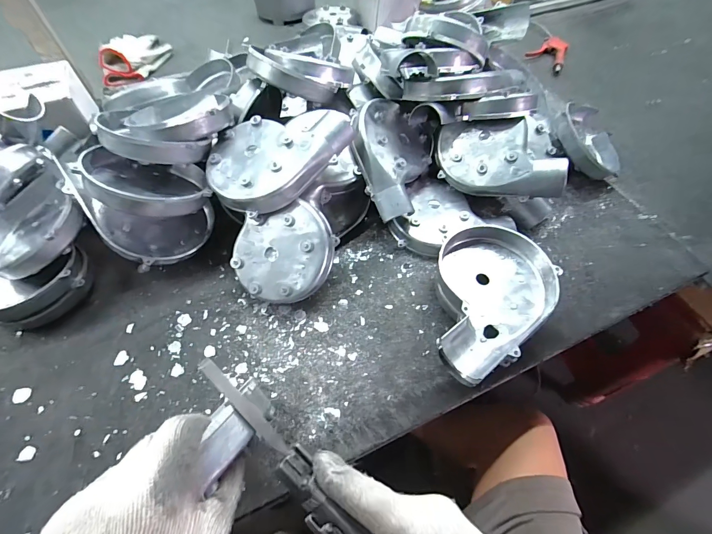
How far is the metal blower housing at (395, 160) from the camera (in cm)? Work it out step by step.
Endpoints: (369, 100), (413, 212)
Physical size: about 18.8 cm
Size in the image = sqrt((413 - 369)^2 + (212 - 100)^2) = 120 px
Focal length: about 350 px
Distance from the camera = focal length * physical size / size in the image = 350 * 18.8 / 120 = 54.8 cm
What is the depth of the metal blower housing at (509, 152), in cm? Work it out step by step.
Endpoints: (436, 161), (569, 161)
Physical size: about 21.0 cm
Size in the image = 569 - 436 = 133 px
Distance from the camera = focal length * physical size / size in the image = 350 * 21.0 / 133 = 55.3 cm
